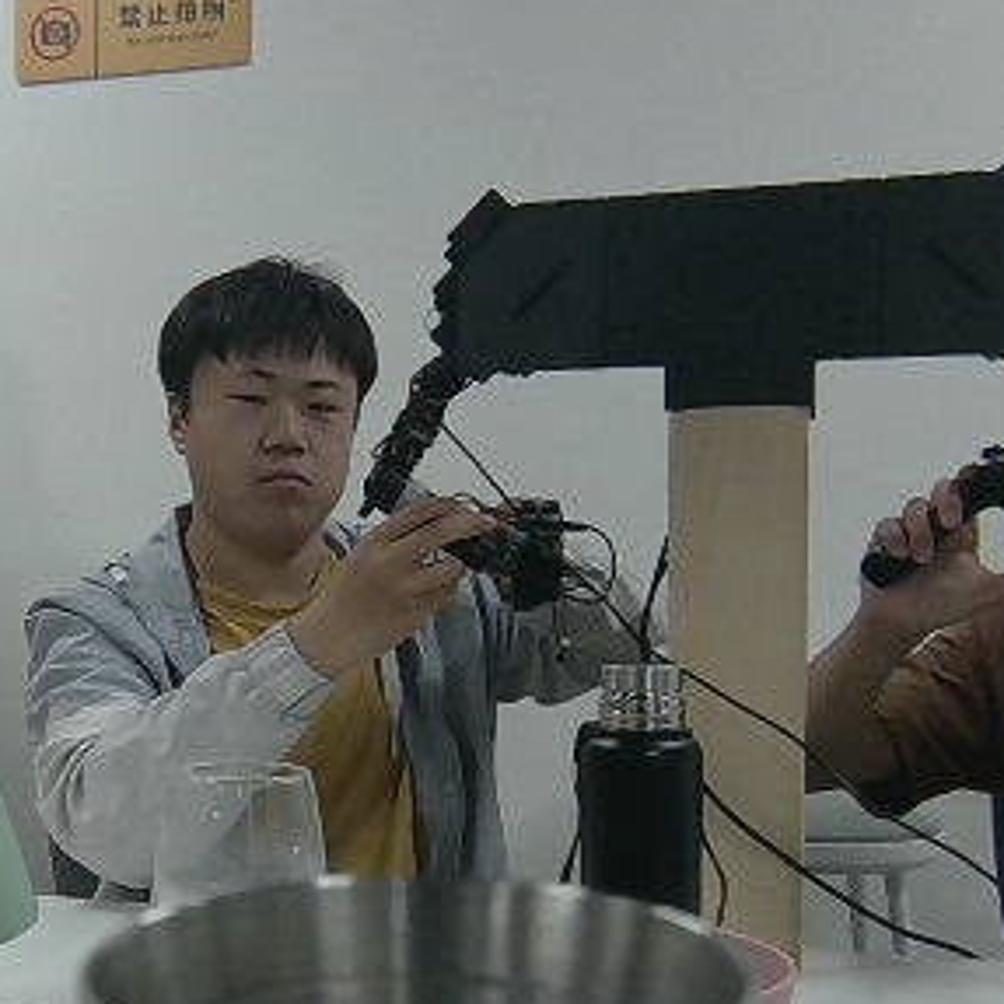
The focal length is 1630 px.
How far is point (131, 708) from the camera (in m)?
1.360
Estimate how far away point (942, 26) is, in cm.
227.6
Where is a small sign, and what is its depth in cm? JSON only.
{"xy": [145, 26], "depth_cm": 259.2}
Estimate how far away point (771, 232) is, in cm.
110.6
